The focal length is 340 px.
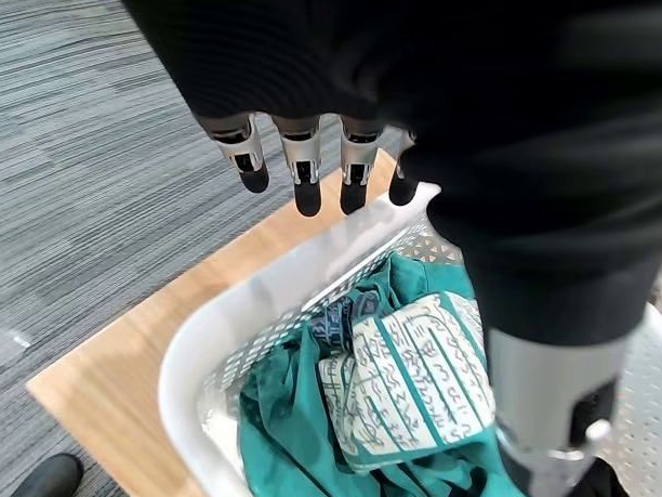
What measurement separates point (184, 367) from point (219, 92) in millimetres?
90

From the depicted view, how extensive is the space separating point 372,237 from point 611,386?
12.4 cm

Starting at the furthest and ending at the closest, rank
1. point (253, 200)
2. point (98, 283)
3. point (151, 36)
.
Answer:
point (253, 200) > point (98, 283) > point (151, 36)

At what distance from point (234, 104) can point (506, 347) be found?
76 millimetres

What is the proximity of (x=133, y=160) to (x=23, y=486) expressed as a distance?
56.8 centimetres

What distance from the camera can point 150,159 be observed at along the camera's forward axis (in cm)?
73.2

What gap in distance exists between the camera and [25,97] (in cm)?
69.6

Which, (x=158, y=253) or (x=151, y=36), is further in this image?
(x=158, y=253)

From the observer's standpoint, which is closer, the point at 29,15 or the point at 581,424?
the point at 581,424

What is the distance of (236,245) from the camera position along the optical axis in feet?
0.90

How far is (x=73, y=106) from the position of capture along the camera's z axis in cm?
72.4

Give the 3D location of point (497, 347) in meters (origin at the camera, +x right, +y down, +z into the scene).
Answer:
(0.030, 0.018, 0.060)

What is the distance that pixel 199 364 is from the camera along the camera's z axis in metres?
0.12

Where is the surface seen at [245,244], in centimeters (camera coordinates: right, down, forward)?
(-7.0, -0.3, 27.7)

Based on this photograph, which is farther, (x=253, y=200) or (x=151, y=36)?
(x=253, y=200)

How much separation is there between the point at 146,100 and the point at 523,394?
938mm

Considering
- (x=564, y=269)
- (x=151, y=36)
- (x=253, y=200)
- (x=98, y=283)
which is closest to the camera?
(x=564, y=269)

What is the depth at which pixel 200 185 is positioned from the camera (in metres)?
0.74

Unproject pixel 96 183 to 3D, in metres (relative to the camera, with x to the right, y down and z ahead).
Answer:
(-0.447, -0.123, 0.664)

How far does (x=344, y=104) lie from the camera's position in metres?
0.08

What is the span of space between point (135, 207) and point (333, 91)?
2.329 ft

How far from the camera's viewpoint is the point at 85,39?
0.81m

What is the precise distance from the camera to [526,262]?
0.05 m
